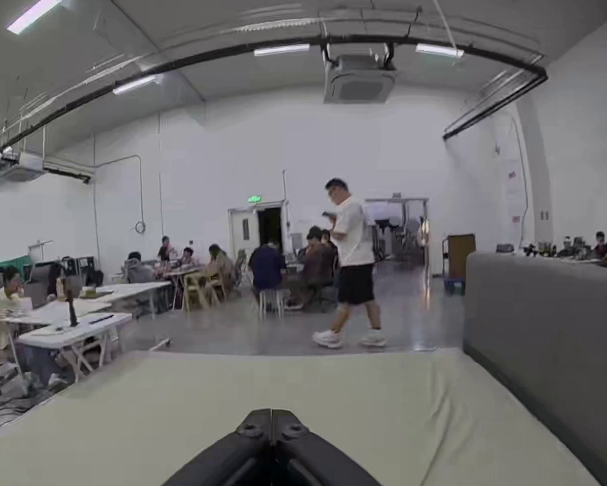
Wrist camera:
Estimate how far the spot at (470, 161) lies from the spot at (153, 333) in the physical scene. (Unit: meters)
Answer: 8.41 m
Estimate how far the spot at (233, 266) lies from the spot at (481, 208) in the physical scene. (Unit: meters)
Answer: 6.66 m
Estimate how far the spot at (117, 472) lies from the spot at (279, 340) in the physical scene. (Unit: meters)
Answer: 2.77 m
